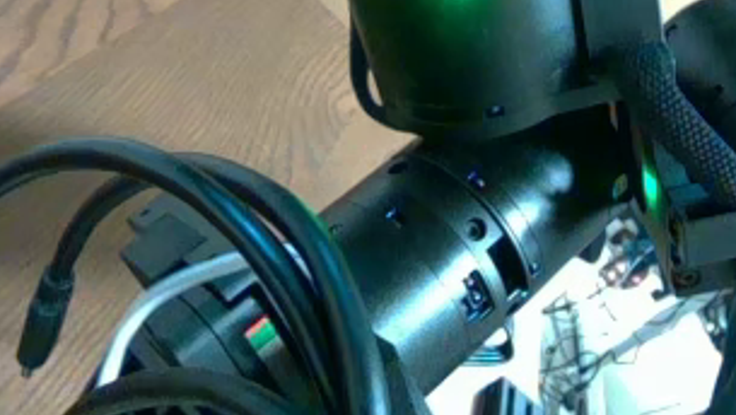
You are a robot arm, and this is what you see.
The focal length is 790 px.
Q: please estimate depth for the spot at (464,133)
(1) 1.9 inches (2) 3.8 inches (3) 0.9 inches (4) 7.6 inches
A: 4
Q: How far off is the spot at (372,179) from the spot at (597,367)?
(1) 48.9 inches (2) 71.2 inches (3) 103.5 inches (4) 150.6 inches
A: 3
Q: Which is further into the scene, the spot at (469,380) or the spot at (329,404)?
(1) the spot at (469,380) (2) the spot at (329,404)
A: 1
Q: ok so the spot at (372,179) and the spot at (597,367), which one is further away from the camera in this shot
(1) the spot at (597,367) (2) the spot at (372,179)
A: 1
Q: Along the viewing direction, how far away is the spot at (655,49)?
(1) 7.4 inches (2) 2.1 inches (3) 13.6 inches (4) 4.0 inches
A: 1
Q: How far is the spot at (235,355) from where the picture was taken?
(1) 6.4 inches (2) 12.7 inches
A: 1
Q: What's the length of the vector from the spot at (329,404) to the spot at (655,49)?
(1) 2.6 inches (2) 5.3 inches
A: 2
